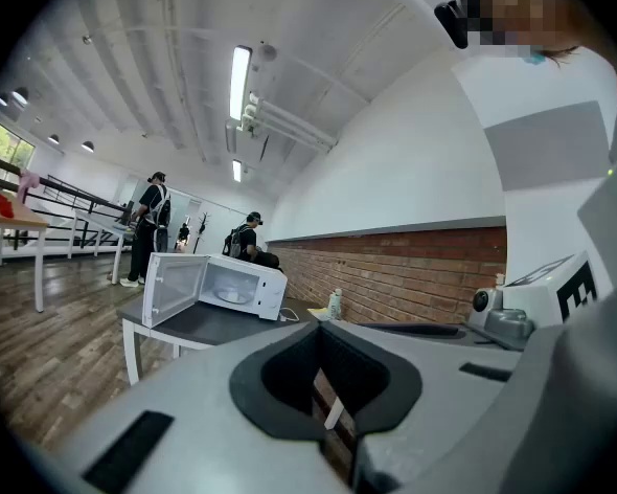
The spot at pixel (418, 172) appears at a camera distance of 0.72 m.
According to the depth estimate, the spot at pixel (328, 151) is 2.13 m from the camera.
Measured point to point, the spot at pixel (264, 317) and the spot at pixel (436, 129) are 1.46 m apart.
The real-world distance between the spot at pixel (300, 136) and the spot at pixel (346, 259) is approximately 1.91 m.
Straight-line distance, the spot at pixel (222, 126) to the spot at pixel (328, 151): 2.63 m.
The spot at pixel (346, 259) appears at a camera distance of 1.30 m.
